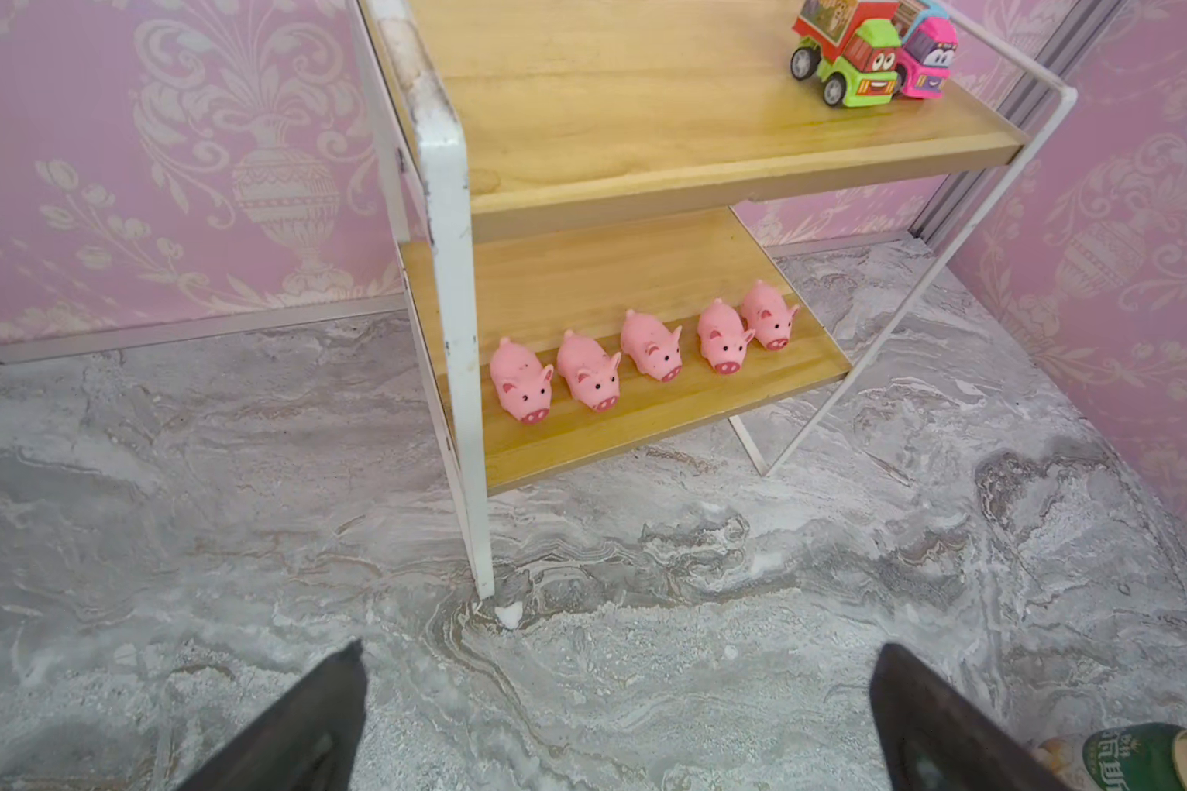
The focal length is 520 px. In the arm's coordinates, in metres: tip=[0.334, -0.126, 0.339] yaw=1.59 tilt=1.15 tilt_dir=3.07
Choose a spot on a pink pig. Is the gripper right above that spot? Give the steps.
Pink pig: pixel (518, 373)
Going straight down, the gripper lands at: (522, 782)
Gap right in the image ≈ -0.032 m
Gap up in the image ≈ 0.172 m
Image right, in the arm's axes = (cos(yaw), sin(yaw)) = (cos(1.59), sin(1.59)) = (-0.019, 1.000)
Image up, in the arm's axes = (-sin(yaw), cos(yaw)) = (-1.000, -0.019)
Move = gap right × image right + gap up × image up = -0.032 × (-0.019, 1.000) + 0.172 × (-1.000, -0.019) = (-0.171, -0.035) m
New position = tip + move = (0.334, -0.126) + (-0.171, -0.035) = (0.163, -0.161) m
Distance to move = √((-0.171)² + (-0.035)²) = 0.175 m
Lined up (within 0.02 m)? 0.175 ≥ 0.02, so no
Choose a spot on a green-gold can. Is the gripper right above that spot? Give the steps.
Green-gold can: pixel (1164, 779)
Going straight down, the gripper lands at: (522, 782)
Gap right in the image ≈ 0.385 m
Gap up in the image ≈ -0.001 m
Image right, in the arm's axes = (cos(yaw), sin(yaw)) = (cos(1.59), sin(1.59)) = (-0.019, 1.000)
Image up, in the arm's axes = (-sin(yaw), cos(yaw)) = (-1.000, -0.019)
Move = gap right × image right + gap up × image up = 0.385 × (-0.019, 1.000) + (-0.001) × (-1.000, -0.019) = (-0.006, 0.385) m
New position = tip + move = (0.334, -0.126) + (-0.006, 0.385) = (0.328, 0.259) m
Distance to move = √((-0.006)² + 0.385²) = 0.385 m
Lined up (within 0.02 m)? 0.385 ≥ 0.02, so no
